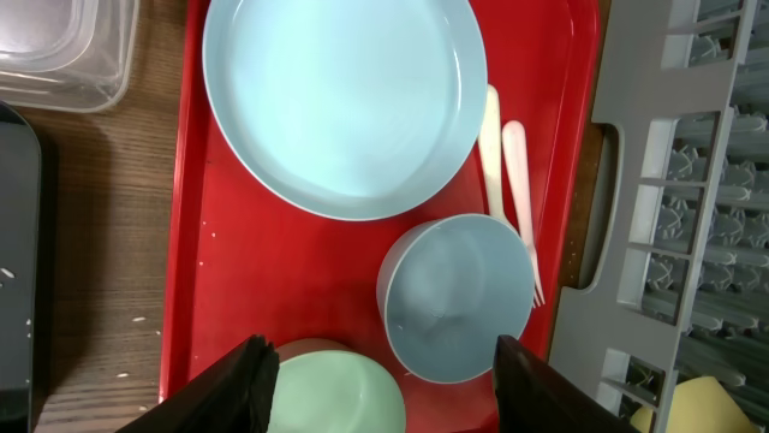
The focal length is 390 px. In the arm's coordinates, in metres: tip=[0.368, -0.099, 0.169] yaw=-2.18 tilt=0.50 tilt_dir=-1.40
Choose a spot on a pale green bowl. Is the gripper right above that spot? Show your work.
Pale green bowl: pixel (338, 392)
Where the gripper would land: (287, 239)
Offset right in the image ≈ 0.033 m
Offset up in the image ≈ -0.114 m
Image right, in the arm's axes = (cos(yaw), sin(yaw)) = (cos(-2.18), sin(-2.18)) = (-0.572, -0.820)
Image up, in the arm's axes = (-sin(yaw), cos(yaw)) = (0.820, -0.572)
Move = offset right * image right + offset up * image up = 0.033 * (-0.572, -0.820) + (-0.114) * (0.820, -0.572) = (-0.112, 0.038) m
Target = tip + move = (0.368, -0.099) + (-0.112, 0.038) = (0.256, -0.061) m
Length of the move = sqrt((-0.112)^2 + 0.038^2) = 0.118 m
Lined up (within 0.02 m)? 0.118 >= 0.02, so no
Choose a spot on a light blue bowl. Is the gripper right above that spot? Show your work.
Light blue bowl: pixel (454, 284)
Where the gripper would land: (287, 239)
Offset right in the image ≈ 0.129 m
Offset up in the image ≈ -0.043 m
Image right, in the arm's axes = (cos(yaw), sin(yaw)) = (cos(-2.18), sin(-2.18)) = (-0.572, -0.820)
Image up, in the arm's axes = (-sin(yaw), cos(yaw)) = (0.820, -0.572)
Move = offset right * image right + offset up * image up = 0.129 * (-0.572, -0.820) + (-0.043) * (0.820, -0.572) = (-0.109, -0.081) m
Target = tip + move = (0.368, -0.099) + (-0.109, -0.081) = (0.259, -0.180) m
Length of the move = sqrt((-0.109)^2 + (-0.081)^2) = 0.136 m
Lined up (within 0.02 m)? 0.136 >= 0.02, so no
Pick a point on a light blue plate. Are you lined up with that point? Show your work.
Light blue plate: pixel (345, 78)
Where the gripper would land: (287, 239)
Offset right in the image ≈ 0.039 m
Offset up in the image ≈ 0.107 m
Image right, in the arm's axes = (cos(yaw), sin(yaw)) = (cos(-2.18), sin(-2.18)) = (-0.572, -0.820)
Image up, in the arm's axes = (-sin(yaw), cos(yaw)) = (0.820, -0.572)
Move = offset right * image right + offset up * image up = 0.039 * (-0.572, -0.820) + 0.107 * (0.820, -0.572) = (0.065, -0.093) m
Target = tip + move = (0.368, -0.099) + (0.065, -0.093) = (0.433, -0.192) m
Length of the move = sqrt(0.065^2 + (-0.093)^2) = 0.113 m
Lined up (within 0.02 m)? 0.113 >= 0.02, so no
